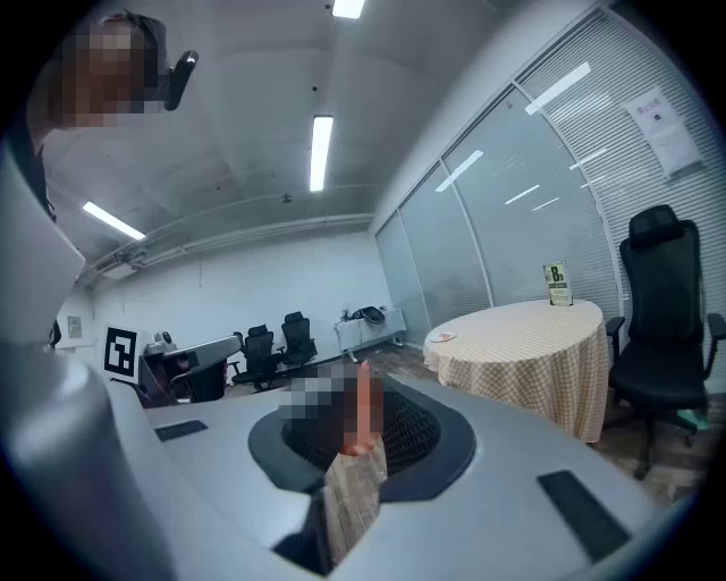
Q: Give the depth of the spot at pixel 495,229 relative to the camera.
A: 127.2 centimetres.
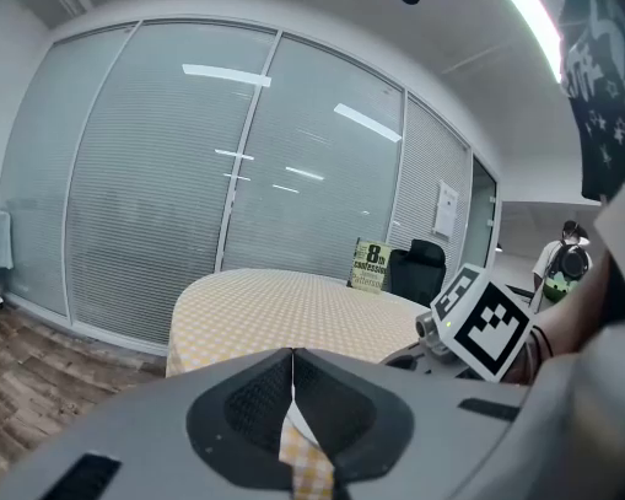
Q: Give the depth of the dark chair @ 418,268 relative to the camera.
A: 132.5 centimetres.
